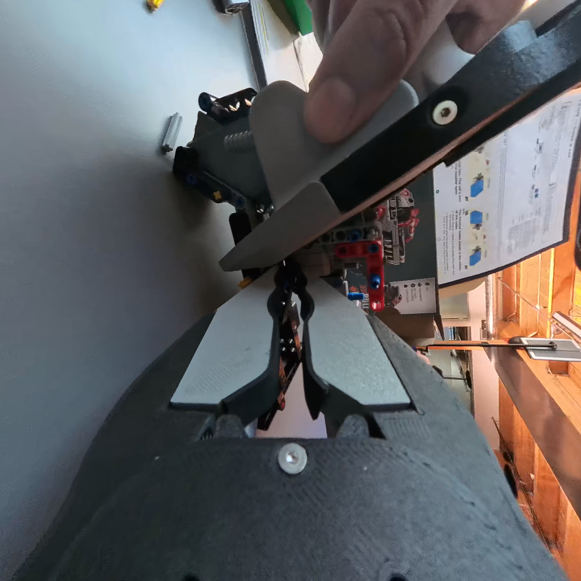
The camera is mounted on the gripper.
<question>From this vantage point, how far off is the printed sheet located at (503, 204) (millimetres)?</question>
<answer>The estimated depth of the printed sheet located at (503, 204) from the camera is 460 millimetres.</answer>
<question>Is pixel (566, 333) more distant from the camera than 10000 millimetres? Yes or no?</question>
<answer>no</answer>
<question>the grey table located at (78, 157) vs the thin black beam located at (290, 346), which is further away</question>
<answer>Of the grey table located at (78, 157) and the thin black beam located at (290, 346), the more distant from the viewpoint is the thin black beam.</answer>
<question>How far is pixel (129, 64) from where the picture was taken (millimetres)?</question>
<answer>The camera sees pixel (129, 64) at a depth of 107 millimetres.</answer>
<question>Please tell me the depth of pixel (538, 252) as seen from the camera. Use millimetres.</question>
<answer>The camera sees pixel (538, 252) at a depth of 533 millimetres.</answer>
